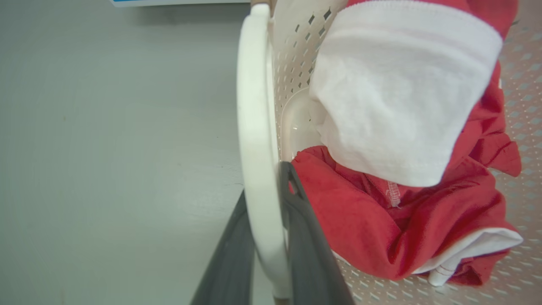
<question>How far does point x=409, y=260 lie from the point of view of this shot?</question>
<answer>127 millimeters</answer>
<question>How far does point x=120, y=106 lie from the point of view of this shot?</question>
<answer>249 millimeters</answer>
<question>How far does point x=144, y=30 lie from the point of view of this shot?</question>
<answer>261 millimeters</answer>
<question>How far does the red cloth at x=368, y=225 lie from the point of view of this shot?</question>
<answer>126 millimeters</answer>
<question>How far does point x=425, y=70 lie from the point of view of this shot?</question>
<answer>93 millimeters</answer>
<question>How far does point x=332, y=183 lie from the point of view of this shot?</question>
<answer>153 millimeters</answer>
